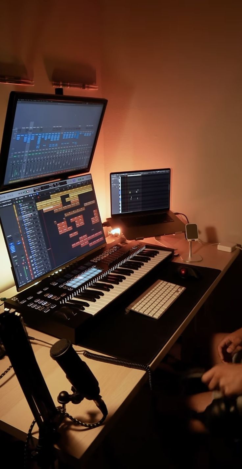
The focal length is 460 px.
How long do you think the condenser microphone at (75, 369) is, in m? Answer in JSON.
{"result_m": 0.2}
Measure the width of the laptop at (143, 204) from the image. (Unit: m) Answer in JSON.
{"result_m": 0.4}
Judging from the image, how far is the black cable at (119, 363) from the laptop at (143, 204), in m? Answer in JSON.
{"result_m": 1.0}
